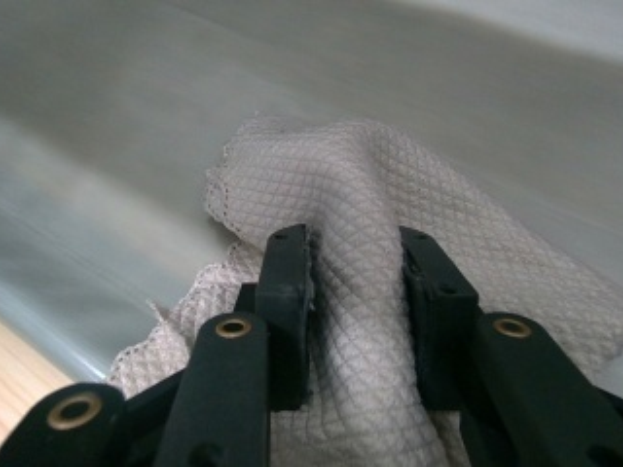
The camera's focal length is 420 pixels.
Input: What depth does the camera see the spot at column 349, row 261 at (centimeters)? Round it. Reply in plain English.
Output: Relative to the camera, the spot at column 349, row 261 sits at a depth of 9 cm.
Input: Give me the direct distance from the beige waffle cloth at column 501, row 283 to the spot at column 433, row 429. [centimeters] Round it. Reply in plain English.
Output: Straight-line distance, the beige waffle cloth at column 501, row 283 to the spot at column 433, row 429: 7 cm.
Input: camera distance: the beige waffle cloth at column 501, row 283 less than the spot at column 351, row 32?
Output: Yes
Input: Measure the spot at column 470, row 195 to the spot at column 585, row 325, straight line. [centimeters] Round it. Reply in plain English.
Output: The vector from the spot at column 470, row 195 to the spot at column 585, row 325 has a length of 6 cm.
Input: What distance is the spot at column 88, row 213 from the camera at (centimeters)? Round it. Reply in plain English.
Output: The camera sees the spot at column 88, row 213 at a depth of 18 cm.
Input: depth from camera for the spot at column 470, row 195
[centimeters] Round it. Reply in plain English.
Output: The camera is separated from the spot at column 470, row 195 by 16 cm.
